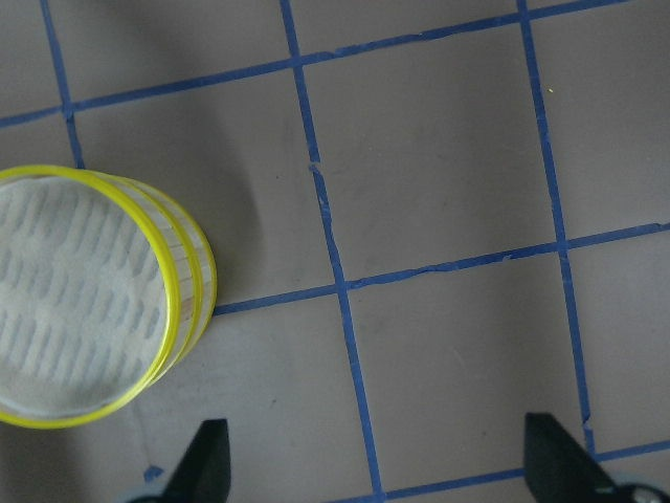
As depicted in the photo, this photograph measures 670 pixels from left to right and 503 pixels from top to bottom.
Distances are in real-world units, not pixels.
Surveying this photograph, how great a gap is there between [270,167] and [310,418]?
0.27 meters

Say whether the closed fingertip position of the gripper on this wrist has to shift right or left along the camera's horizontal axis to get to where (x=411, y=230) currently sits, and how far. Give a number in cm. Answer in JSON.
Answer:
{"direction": "right", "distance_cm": 6.7}

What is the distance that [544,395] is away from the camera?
1.728ft

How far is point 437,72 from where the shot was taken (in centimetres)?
50.2

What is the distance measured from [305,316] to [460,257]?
0.580 feet

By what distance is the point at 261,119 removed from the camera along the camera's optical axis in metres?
0.51

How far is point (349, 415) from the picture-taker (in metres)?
0.53

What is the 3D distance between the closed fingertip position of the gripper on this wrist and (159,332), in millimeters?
324

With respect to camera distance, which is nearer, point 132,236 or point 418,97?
point 132,236

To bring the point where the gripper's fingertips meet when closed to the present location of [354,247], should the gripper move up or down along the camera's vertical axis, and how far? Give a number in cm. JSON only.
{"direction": "up", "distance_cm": 6.2}

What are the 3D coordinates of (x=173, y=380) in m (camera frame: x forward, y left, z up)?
(0.527, 0.177, -0.140)

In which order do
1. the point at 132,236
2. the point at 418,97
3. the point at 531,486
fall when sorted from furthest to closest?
the point at 418,97, the point at 132,236, the point at 531,486

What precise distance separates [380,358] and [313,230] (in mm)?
156

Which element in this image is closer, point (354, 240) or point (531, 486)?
point (531, 486)

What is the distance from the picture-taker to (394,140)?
19.98 inches

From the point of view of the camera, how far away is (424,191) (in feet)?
1.68

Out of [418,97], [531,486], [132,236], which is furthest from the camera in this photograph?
[418,97]

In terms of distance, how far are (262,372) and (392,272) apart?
17.6 cm

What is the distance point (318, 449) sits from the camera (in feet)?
1.75

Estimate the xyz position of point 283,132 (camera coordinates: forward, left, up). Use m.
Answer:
(0.507, 0.056, 0.124)

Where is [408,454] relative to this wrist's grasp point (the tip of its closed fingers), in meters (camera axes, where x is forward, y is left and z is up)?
(0.372, -0.067, -0.164)

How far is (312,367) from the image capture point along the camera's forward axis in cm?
52.6

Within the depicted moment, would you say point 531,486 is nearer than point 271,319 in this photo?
Yes

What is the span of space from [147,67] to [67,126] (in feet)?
0.34

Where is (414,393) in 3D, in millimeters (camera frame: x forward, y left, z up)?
(527, -83, -154)

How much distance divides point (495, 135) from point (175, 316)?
0.36 m

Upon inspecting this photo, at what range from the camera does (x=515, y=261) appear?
51.6 cm
